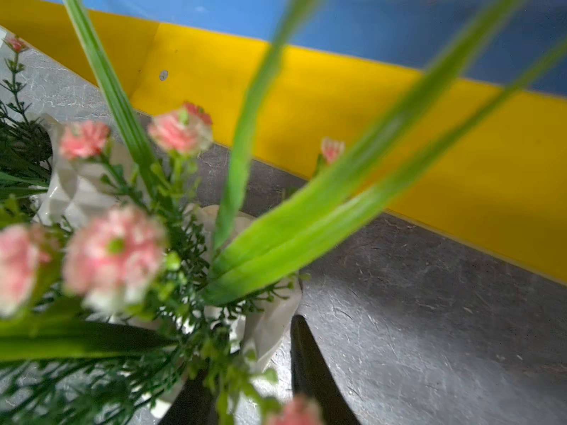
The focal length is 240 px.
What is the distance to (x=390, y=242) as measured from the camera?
15.9 cm

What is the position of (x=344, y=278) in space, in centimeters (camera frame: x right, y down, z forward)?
(3.9, 4.0, 16.3)

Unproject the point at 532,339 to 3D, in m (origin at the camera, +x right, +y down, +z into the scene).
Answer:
(0.126, 0.061, 0.141)

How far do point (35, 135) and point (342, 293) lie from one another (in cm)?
22.2

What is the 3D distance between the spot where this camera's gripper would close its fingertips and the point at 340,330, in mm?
82

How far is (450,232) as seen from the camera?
147 mm

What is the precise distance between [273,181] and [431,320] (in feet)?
0.413

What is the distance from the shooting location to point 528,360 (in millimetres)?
140

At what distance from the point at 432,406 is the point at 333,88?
0.618 ft

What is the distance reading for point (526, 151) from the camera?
0.141m

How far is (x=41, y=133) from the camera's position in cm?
13.6

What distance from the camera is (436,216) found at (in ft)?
0.486

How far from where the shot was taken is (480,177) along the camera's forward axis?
0.475 ft

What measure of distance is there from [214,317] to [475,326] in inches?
5.65

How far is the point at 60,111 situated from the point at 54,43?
0.143 meters

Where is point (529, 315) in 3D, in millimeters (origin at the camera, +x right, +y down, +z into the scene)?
(126, 50, 142)

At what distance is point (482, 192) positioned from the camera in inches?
5.67

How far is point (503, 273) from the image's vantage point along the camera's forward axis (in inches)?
5.75

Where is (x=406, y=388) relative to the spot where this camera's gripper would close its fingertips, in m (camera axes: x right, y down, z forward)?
(0.081, 0.046, 0.054)

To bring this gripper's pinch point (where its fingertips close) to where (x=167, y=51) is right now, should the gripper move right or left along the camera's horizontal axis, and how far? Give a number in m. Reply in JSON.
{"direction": "left", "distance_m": 0.098}

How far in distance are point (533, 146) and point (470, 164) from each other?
0.027 metres

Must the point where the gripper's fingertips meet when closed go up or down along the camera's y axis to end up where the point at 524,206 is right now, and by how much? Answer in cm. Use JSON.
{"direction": "up", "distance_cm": 5.1}
